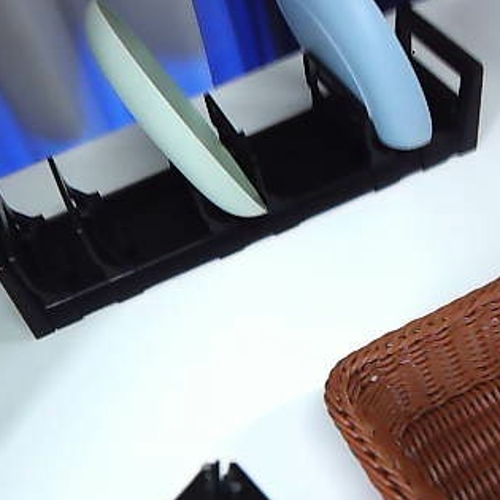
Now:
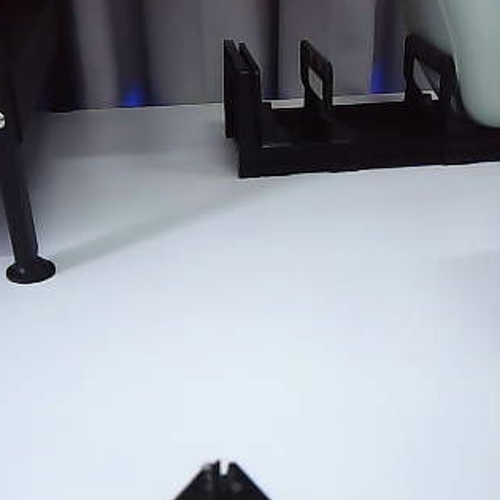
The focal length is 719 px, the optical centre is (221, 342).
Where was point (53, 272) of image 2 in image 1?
out of view
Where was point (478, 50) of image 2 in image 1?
[211, 178]
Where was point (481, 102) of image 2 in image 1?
[232, 204]
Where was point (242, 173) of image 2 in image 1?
[37, 334]
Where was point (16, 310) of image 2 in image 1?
out of view
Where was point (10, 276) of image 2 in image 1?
out of view
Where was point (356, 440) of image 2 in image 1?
out of view
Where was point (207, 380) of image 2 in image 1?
out of view
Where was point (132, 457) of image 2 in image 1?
out of view
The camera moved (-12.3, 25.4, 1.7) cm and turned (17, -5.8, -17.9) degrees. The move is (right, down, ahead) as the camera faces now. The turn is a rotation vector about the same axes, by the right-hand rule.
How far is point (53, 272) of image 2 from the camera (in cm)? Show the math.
In image 1: out of view, so can't triangulate
Estimated depth ≈ 42.3 cm
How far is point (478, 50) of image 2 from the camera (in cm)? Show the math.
In image 1: (211, 178)
Lens distortion: small
Without the rotation = (211, 178) rotated by (-17, 5.8, 17.9) degrees = (300, 407)
Disparity in y = 407 - 50 = 357 px
Pixels from centre = 407 - 342 = 65 px
Depth = (focal length · move down - pixels from centre · move ahead) / disparity = (719 · 25.4 - 65 · 1.7) / 357 = (18262.6 - 110.5) / 357 = 18152.1 / 357 = 50.8 cm
